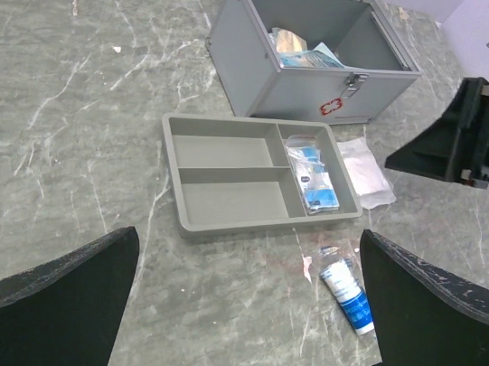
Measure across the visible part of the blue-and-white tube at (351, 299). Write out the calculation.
Physical size: about 8.3 cm
Edge pixels: (330, 265), (371, 330)
Size in the image = sqrt((371 - 330)^2 + (330 - 265)^2) = 77 px
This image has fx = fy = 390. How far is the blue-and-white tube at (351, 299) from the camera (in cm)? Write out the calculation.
Depth = focal length * physical size / size in the image = 390 * 8.3 / 77 = 42.0 cm
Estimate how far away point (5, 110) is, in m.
0.392
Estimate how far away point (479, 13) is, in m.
0.919
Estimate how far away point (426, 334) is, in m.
0.089
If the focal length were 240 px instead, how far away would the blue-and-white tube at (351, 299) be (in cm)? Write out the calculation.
Depth = focal length * physical size / size in the image = 240 * 8.3 / 77 = 25.9 cm
